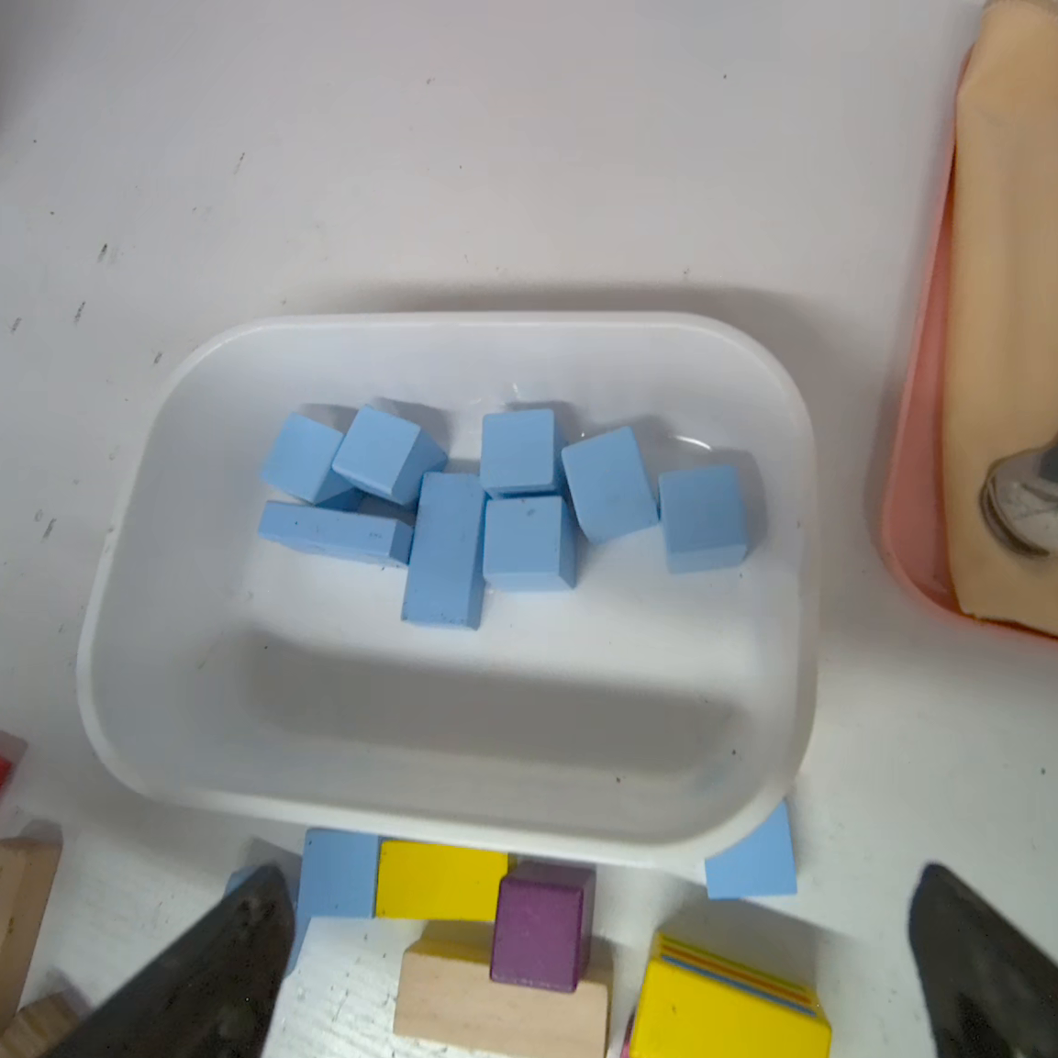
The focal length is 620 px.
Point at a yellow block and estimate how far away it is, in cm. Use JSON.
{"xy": [730, 1030], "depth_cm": 19.1}
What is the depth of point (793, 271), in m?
0.283
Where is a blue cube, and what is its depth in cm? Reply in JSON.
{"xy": [700, 495], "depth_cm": 23.1}
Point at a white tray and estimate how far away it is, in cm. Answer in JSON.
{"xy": [602, 728], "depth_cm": 24.4}
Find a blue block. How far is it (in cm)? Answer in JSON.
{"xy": [602, 464], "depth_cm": 23.9}
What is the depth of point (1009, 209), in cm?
25.7
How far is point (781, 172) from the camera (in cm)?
29.7
